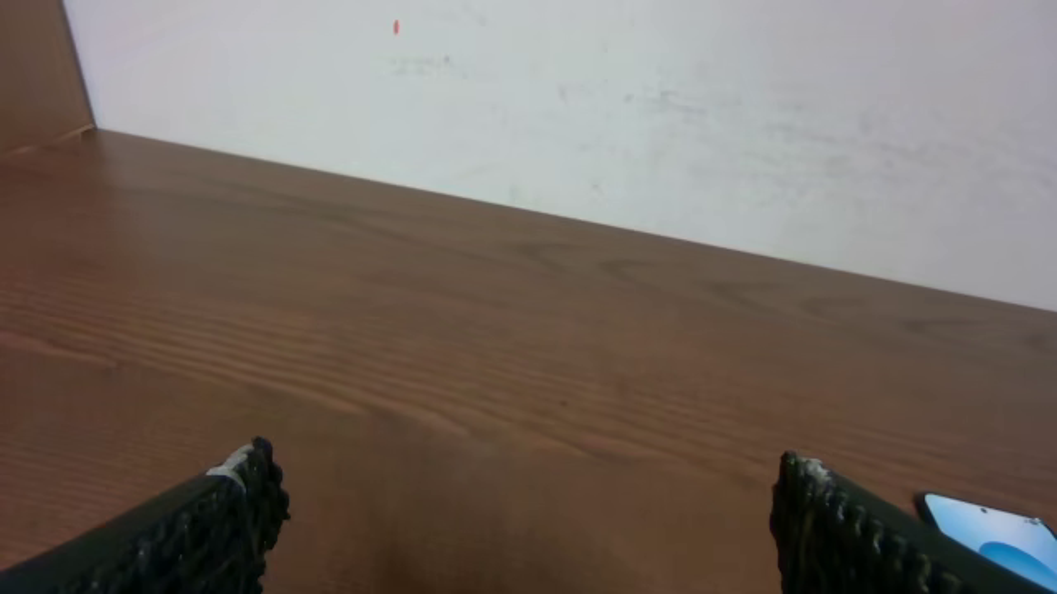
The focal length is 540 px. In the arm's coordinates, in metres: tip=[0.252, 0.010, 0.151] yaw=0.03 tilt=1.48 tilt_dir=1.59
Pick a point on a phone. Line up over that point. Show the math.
Phone: pixel (1011, 537)
Where the gripper would land: below the picture
Gap right in the picture ≈ 0.304 m
Gap up in the picture ≈ 0.129 m
Picture right, in the arm's axes = (cos(yaw), sin(yaw)) = (cos(0.03), sin(0.03)) = (1.000, 0.030)
Picture up, in the arm's axes = (-sin(yaw), cos(yaw)) = (-0.030, 1.000)
Move = gap right · picture right + gap up · picture up = 0.304 · (1.000, 0.030) + 0.129 · (-0.030, 1.000) = (0.300, 0.138) m
Target = tip + move = (0.252, 0.010) + (0.300, 0.138) = (0.552, 0.148) m
Length of the move = √(0.300² + 0.138²) = 0.330 m
Lined up to begin with (within 0.02 m)? 0.330 ≥ 0.02, so no
